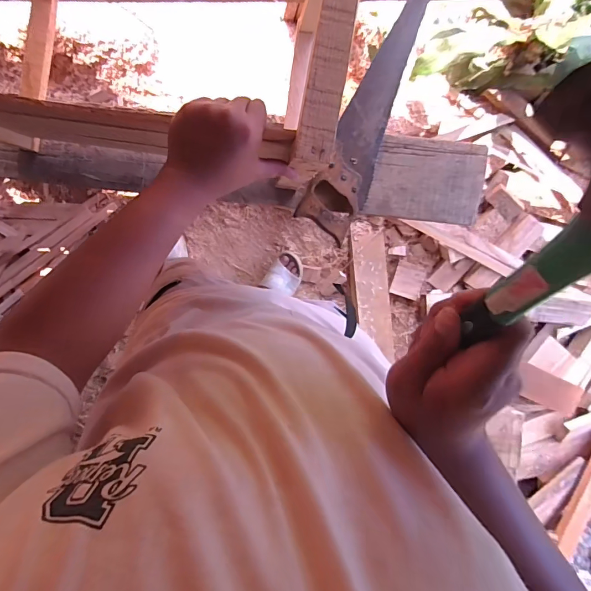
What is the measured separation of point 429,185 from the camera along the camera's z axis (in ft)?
2.532

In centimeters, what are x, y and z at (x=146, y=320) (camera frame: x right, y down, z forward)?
(-22.6, 3.6, 58.1)

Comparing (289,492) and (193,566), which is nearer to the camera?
(193,566)

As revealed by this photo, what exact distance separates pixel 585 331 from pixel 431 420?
164.0 centimetres

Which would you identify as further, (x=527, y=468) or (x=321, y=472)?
(x=527, y=468)

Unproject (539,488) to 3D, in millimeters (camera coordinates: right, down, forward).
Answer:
(906, 715, 1597)

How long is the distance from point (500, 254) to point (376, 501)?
4.217 ft

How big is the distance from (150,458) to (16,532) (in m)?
0.066

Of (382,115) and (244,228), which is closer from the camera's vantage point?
(382,115)

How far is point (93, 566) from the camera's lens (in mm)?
172

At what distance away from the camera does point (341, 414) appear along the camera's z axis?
31.2cm

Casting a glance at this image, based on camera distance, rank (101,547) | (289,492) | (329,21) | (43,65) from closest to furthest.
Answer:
1. (101,547)
2. (289,492)
3. (329,21)
4. (43,65)

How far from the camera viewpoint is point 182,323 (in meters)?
0.521

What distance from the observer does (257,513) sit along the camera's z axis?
21.3 centimetres

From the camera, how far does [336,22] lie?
38.7 centimetres

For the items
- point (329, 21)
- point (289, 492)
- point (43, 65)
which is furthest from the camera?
point (43, 65)

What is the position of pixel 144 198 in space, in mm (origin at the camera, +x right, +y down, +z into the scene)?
(-156, -101, 386)

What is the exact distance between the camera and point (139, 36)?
98.7 cm

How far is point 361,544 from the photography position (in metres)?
0.221

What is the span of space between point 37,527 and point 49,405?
0.117 meters

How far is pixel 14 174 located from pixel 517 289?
2.701 feet

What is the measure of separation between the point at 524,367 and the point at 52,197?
5.697 feet

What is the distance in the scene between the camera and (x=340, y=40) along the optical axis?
1.286 feet
